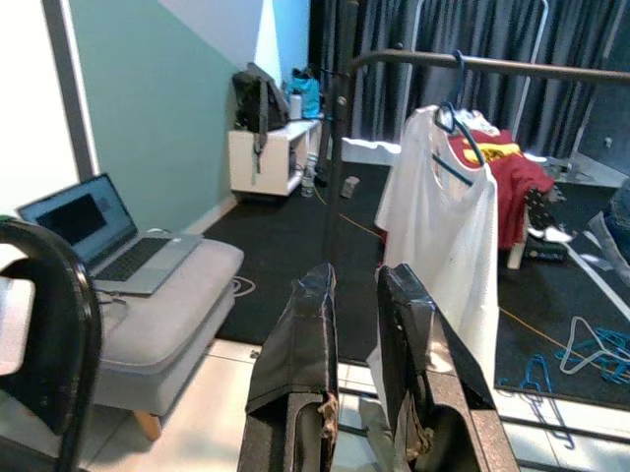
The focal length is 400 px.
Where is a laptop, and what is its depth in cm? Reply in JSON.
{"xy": [130, 263], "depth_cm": 106.5}
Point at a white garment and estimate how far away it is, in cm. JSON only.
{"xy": [438, 220], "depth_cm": 63.3}
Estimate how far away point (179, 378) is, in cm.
97.0
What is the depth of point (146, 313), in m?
0.911
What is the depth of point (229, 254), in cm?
117.8
